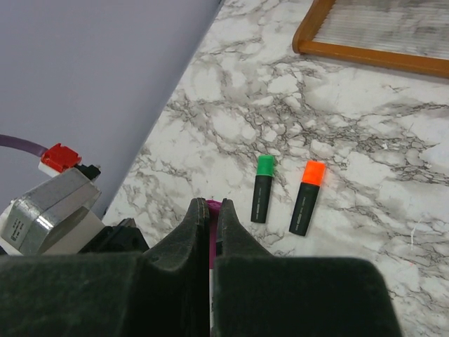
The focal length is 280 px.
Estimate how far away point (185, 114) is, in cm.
59.7
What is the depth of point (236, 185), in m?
0.470
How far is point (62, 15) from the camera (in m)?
0.481
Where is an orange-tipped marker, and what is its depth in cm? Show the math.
Pixel: (312, 177)
Edge pixels: (296, 234), (317, 162)
Span in the image = √((317 - 296)² + (234 - 162)²) = 75 px
Physical span ≈ 10.5 cm
Distance = focal length × physical span / span in the image = 280 × 10.5 / 75 = 39.2 cm
